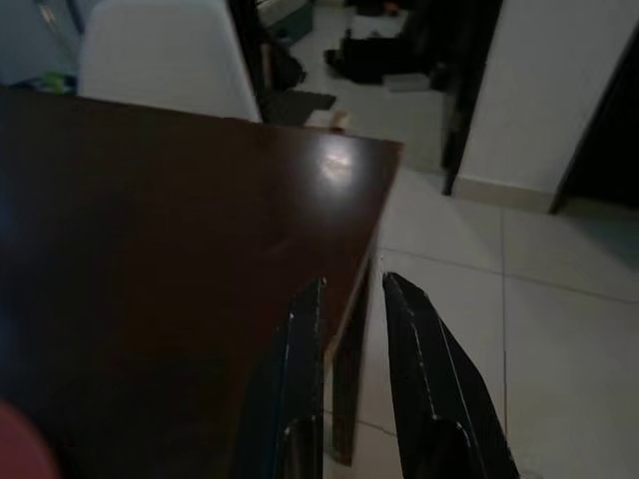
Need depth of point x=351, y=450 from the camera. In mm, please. 781 mm.
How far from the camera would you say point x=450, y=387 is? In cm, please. 7.1 cm.
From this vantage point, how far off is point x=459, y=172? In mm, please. 1411 mm.
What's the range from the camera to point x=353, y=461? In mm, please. 831 mm.
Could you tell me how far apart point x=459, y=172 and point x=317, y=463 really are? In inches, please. 57.0 in.
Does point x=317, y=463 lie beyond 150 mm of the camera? Nope.
